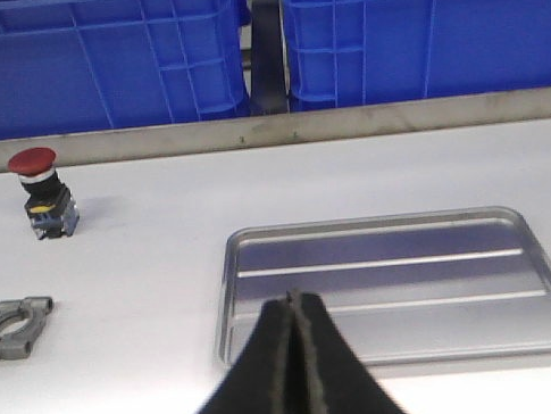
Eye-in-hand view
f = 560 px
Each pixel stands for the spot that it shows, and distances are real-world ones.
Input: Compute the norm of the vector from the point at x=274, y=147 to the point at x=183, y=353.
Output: ~0.277 m
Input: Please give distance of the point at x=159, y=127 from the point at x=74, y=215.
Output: ~0.135 m
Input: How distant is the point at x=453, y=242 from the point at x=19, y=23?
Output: ~0.432 m
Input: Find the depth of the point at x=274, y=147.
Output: ~0.597 m
